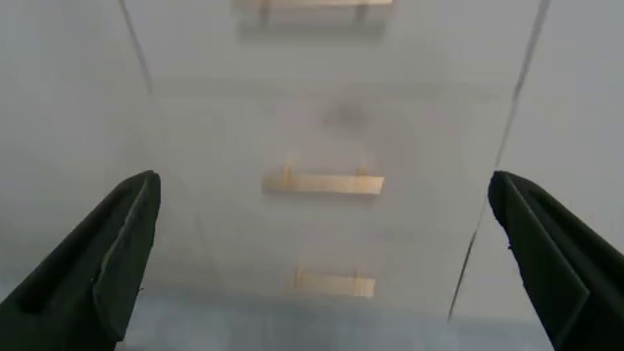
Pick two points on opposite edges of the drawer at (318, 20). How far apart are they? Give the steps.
Actual span ≈ 37.9 cm
Edges: (131, 20), (532, 20)
Span in the image = 532 - 131 = 401 px
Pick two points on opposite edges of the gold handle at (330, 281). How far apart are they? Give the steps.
Actual span ≈ 13.7 cm
Edges: (293, 278), (374, 285)
Span in the image = √((374 - 293)² + (285 - 278)²) = 81 px
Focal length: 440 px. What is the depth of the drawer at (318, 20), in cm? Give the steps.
Distance from the camera = focal length × actual span / span in the image = 440 × 37.9 / 401 = 41.6 cm
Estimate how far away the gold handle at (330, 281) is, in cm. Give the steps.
Distance from the camera = focal length × actual span / span in the image = 440 × 13.7 / 81 = 74.4 cm
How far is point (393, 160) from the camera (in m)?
0.524
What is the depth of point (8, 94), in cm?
55.0
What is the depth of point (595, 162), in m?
0.479
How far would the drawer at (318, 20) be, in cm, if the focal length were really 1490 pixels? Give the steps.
Distance from the camera = focal length × actual span / span in the image = 1490 × 37.9 / 401 = 140.8 cm
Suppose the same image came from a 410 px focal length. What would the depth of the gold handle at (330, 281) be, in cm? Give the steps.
Distance from the camera = focal length × actual span / span in the image = 410 × 13.7 / 81 = 69.3 cm
